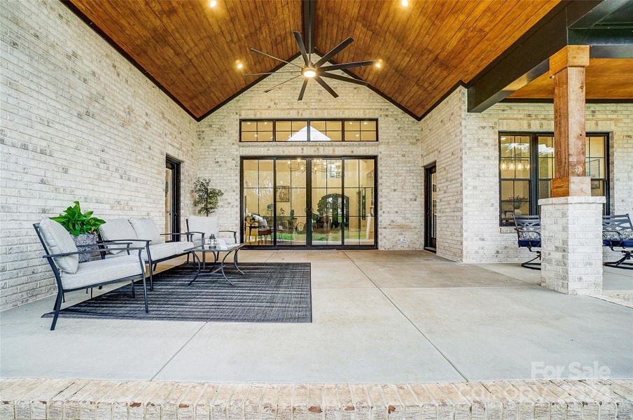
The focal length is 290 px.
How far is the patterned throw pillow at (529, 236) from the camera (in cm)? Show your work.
Opposite edges: (517, 236), (540, 236)
Actual span ~ 41.1 cm
Span in pixels = 540 - 517 = 23 px
Depth = focal length * actual span / span in pixels = 290 * 41.1 / 23 = 518.2 cm
